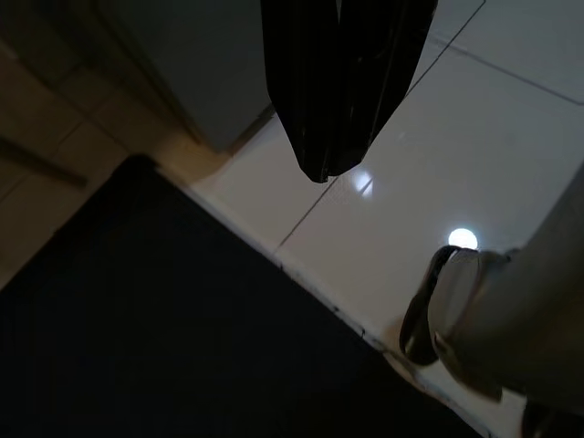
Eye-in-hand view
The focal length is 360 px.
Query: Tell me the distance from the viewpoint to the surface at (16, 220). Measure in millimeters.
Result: I'd estimate 825 mm.
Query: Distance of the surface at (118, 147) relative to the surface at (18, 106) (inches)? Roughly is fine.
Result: Straight line: 13 in.
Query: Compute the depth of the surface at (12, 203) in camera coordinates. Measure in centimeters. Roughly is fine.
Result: The depth is 84 cm.
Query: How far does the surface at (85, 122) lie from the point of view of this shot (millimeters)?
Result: Roughly 867 mm.
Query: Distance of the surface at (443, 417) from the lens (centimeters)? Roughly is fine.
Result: Looks like 53 cm.
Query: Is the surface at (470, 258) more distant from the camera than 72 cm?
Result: No
